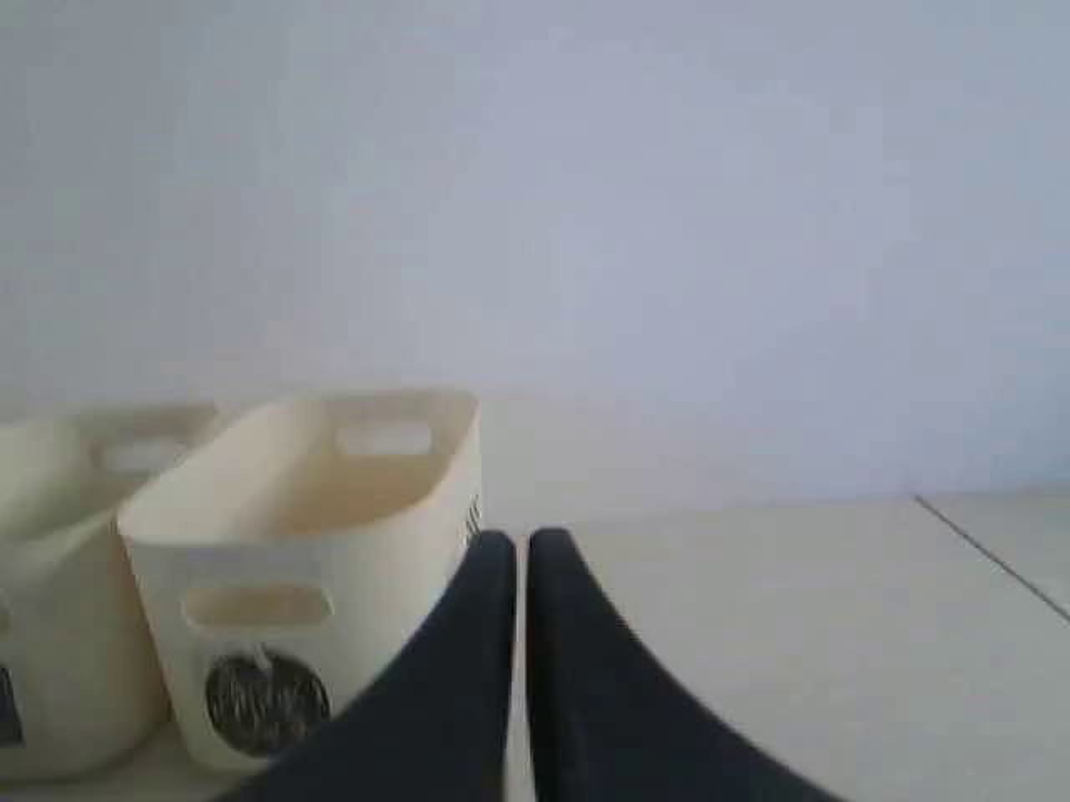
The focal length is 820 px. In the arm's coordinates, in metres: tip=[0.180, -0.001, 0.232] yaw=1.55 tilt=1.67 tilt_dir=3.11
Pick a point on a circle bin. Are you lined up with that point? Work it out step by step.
Circle bin: at (308, 552)
Spot straight below the gripper: below the picture
Gap right in the picture ≈ -0.121 m
Gap up in the picture ≈ 0.264 m
Picture right, in the arm's axes = (cos(yaw), sin(yaw)) = (cos(1.55), sin(1.55)) = (0.021, 1.000)
Picture up, in the arm's axes = (-sin(yaw), cos(yaw)) = (-1.000, 0.021)
Move = gap right × picture right + gap up × picture up = -0.121 × (0.021, 1.000) + 0.264 × (-1.000, 0.021) = (-0.267, -0.115) m
Goal = tip + move = (0.180, -0.001) + (-0.267, -0.115) = (-0.087, -0.116) m
Length of the move = √((-0.267)² + (-0.115)²) = 0.291 m
Lined up (within 0.02 m)? 0.291 ≥ 0.02, so no
